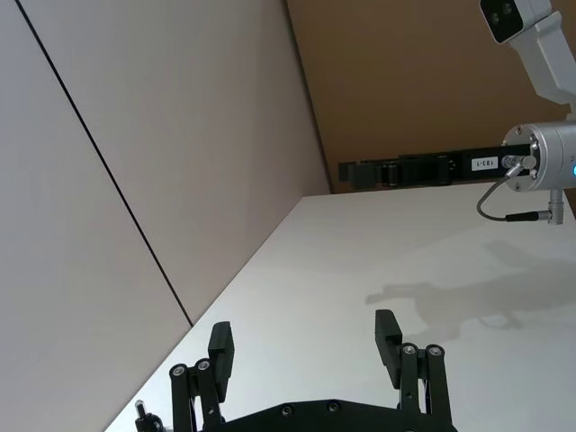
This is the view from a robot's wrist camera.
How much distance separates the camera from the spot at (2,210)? The spot at (2,210) sits about 13.1 in away.
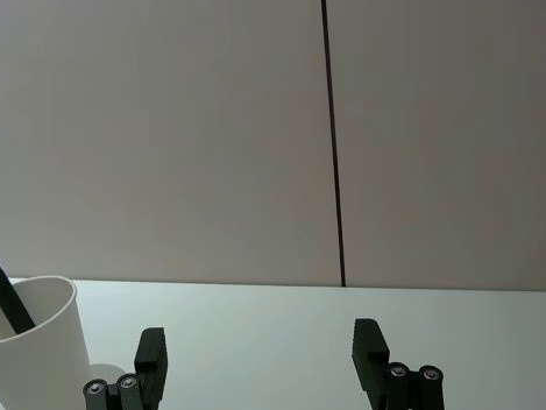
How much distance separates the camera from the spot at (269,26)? The spot at (269,26) sits about 16.2 in away.
